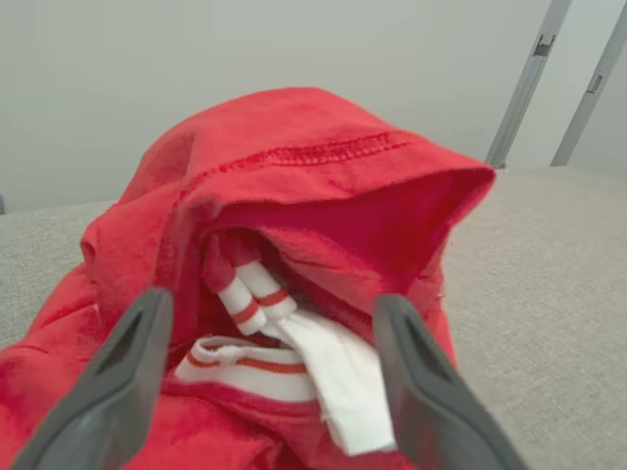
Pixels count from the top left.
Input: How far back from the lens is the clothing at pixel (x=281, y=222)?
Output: about 14.5cm
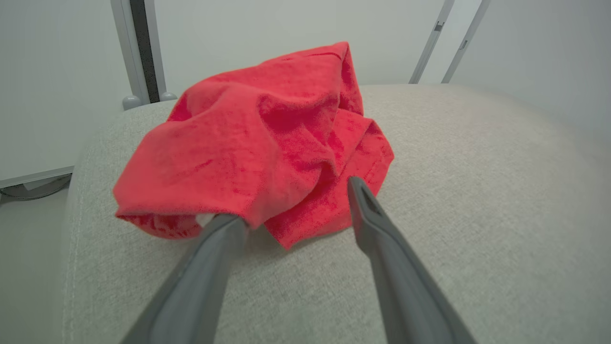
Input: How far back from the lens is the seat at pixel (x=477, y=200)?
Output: about 22.9cm
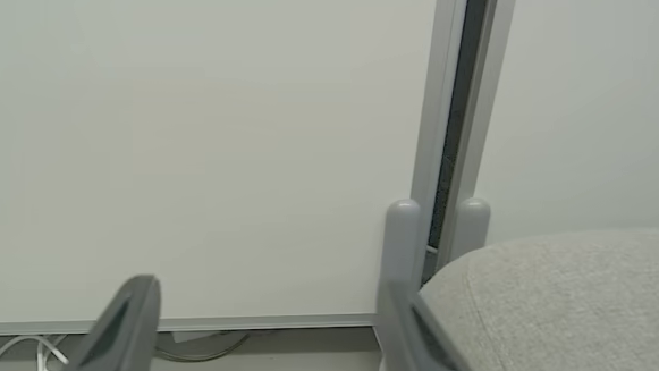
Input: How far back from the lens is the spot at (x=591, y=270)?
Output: about 32.2cm
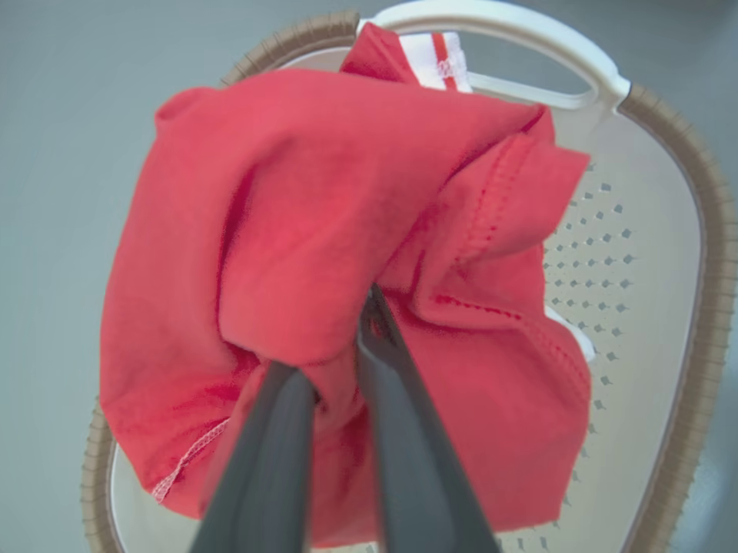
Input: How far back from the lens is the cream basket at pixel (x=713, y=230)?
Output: about 13.9cm
